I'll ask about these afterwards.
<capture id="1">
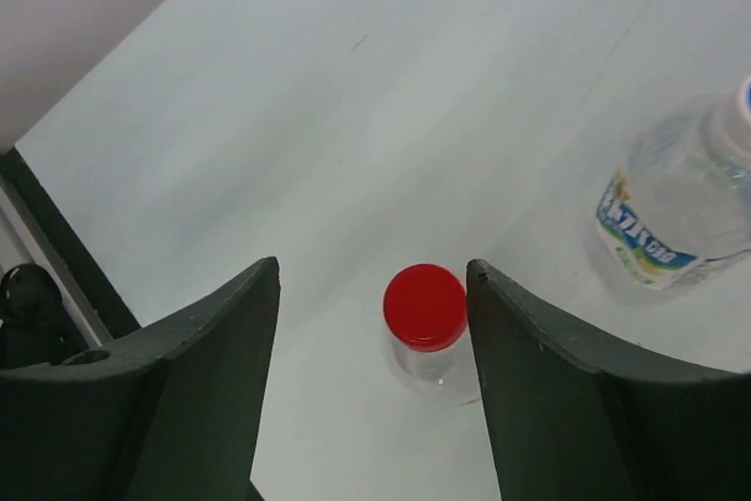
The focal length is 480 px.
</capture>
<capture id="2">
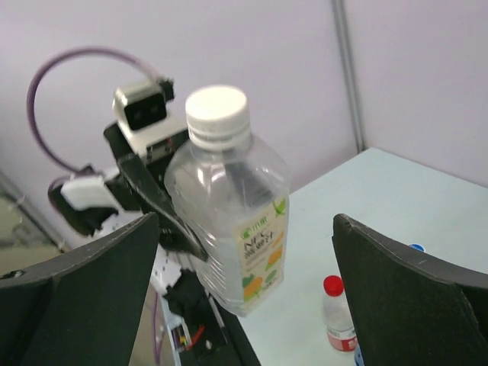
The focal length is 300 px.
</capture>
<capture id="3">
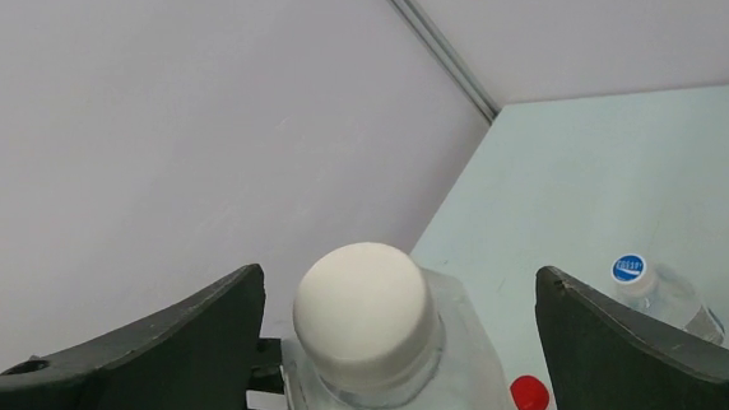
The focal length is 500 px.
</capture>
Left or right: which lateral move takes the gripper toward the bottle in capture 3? right
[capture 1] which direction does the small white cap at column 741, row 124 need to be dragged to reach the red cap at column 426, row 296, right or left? left
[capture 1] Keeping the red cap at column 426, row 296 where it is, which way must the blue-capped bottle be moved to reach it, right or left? left
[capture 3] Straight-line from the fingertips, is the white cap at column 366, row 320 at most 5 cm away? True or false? True.
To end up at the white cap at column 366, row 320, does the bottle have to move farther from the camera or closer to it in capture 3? closer
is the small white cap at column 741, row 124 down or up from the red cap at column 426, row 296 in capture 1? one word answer up
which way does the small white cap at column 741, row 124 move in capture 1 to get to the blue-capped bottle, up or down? down
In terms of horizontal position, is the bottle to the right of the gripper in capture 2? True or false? False.
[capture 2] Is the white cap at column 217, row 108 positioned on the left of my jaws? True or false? True.
